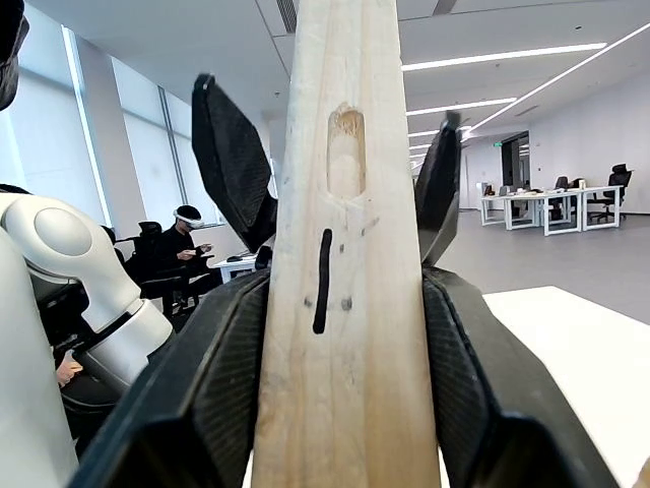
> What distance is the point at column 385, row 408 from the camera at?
It's about 69 mm away.
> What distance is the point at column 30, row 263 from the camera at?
It's about 245 mm away.
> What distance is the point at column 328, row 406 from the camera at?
It's about 69 mm away.
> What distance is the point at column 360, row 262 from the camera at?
It's about 81 mm away.
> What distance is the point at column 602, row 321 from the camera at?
It's about 572 mm away.
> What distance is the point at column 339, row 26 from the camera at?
It's about 103 mm away.
